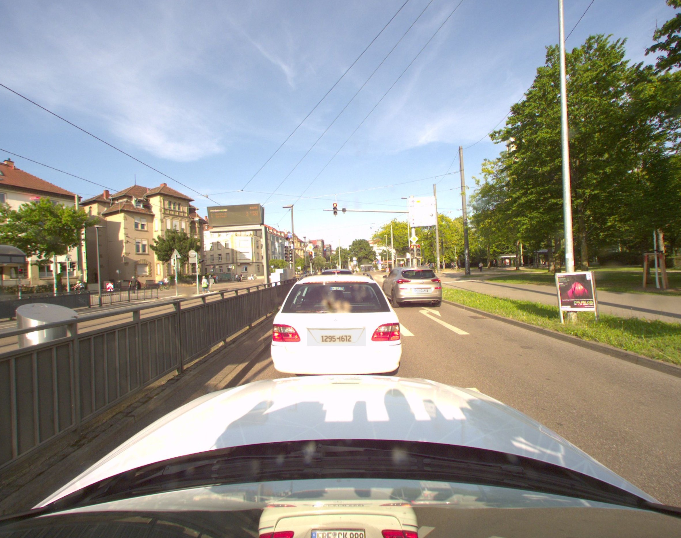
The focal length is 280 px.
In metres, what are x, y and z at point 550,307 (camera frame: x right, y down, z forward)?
(6.18, 1.11, 8.32)

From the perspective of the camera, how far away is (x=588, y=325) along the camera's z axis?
20.5 feet

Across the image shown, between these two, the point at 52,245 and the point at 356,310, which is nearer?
the point at 356,310

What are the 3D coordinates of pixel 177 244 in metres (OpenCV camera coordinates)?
(-23.67, -3.46, 39.95)

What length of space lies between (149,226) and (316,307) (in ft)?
180

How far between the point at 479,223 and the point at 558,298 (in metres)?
18.1

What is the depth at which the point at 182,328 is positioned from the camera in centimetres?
374

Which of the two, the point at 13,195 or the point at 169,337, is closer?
the point at 169,337

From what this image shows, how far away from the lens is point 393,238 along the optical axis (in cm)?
6844

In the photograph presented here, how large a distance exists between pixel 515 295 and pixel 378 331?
34.6 feet

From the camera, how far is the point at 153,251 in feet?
131

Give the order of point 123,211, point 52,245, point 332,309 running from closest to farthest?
point 332,309, point 52,245, point 123,211

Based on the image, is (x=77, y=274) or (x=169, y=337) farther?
(x=77, y=274)

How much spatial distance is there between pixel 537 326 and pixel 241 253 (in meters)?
74.7

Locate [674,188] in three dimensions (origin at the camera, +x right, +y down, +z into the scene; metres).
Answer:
(14.71, -3.50, 12.51)

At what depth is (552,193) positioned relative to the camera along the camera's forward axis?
14.2 metres

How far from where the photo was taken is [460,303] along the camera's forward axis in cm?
1107

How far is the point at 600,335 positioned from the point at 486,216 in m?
20.0

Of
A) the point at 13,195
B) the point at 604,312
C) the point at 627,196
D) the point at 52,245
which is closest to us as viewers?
the point at 604,312

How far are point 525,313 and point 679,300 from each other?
438cm

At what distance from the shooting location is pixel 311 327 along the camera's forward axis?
3.43 m

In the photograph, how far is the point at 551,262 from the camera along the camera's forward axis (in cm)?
2927

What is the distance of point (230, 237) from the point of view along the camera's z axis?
74.4 m
